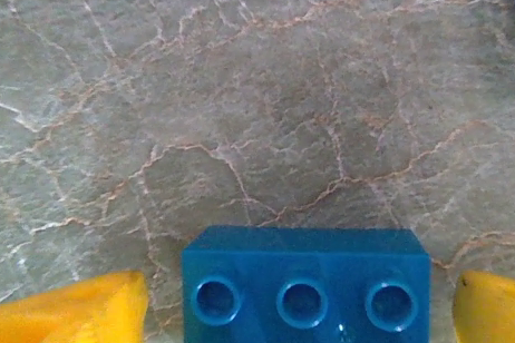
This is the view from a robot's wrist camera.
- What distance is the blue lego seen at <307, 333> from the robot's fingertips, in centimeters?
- 1.5cm.
